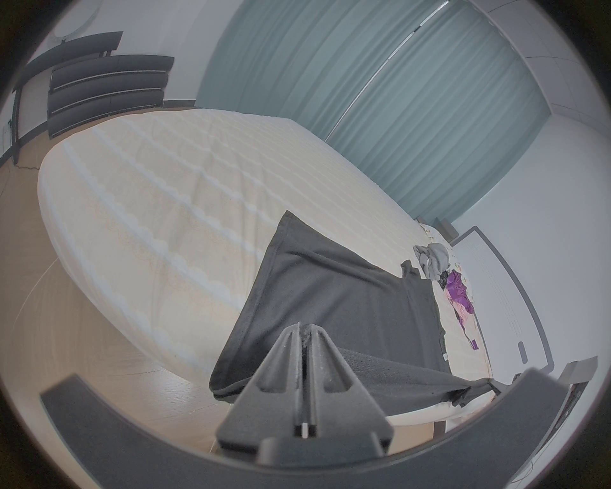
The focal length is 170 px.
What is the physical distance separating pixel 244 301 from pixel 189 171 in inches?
9.55

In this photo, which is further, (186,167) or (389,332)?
(389,332)

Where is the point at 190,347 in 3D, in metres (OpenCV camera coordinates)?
(-0.111, 0.099, 0.123)

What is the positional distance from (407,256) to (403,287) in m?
0.234

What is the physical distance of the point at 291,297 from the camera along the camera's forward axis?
0.691 ft

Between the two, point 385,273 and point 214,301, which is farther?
point 385,273

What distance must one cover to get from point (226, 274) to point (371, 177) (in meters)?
1.731

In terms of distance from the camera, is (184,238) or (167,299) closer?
(167,299)

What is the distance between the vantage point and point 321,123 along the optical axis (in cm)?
135.4

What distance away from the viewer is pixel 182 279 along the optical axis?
151 millimetres

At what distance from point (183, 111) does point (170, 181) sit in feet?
1.284

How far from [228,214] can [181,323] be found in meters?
0.164

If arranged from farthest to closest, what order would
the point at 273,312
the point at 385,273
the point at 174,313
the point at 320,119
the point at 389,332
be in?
the point at 320,119 → the point at 385,273 → the point at 389,332 → the point at 273,312 → the point at 174,313

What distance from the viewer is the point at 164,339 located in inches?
4.53

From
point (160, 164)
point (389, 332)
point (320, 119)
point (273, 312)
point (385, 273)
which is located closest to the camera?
point (273, 312)

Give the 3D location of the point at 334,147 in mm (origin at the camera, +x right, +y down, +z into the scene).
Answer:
(288, -951, 1473)

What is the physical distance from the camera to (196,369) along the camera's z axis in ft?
0.381

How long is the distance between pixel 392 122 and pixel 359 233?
1.453 metres

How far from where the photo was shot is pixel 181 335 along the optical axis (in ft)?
0.408

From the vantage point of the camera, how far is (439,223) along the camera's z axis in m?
1.603

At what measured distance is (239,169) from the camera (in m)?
0.320

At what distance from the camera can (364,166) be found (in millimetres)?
1509

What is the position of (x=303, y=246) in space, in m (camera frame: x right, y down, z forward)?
(-0.003, 0.003, 0.268)
